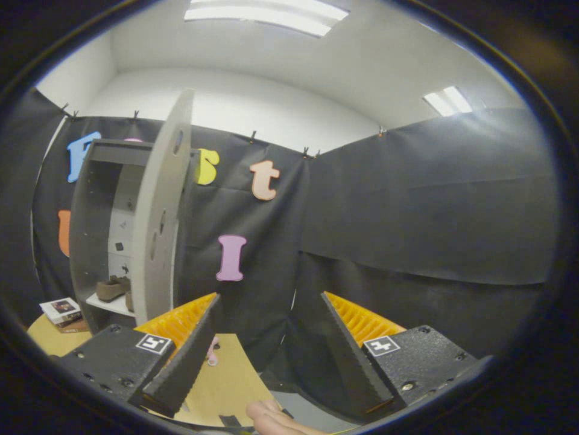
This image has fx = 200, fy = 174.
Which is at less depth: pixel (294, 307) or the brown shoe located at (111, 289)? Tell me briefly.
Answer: The brown shoe located at (111, 289).
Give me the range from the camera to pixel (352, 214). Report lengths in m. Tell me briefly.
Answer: About 0.954 meters from the camera.
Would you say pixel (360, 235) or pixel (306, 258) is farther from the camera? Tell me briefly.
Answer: Pixel (306, 258), by depth.
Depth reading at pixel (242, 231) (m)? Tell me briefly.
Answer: 1.137 meters, roughly.
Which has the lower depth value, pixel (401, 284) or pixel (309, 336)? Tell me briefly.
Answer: Pixel (401, 284), it seems.
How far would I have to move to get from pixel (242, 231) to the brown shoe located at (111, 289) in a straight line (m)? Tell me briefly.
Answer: 0.800 meters or so.
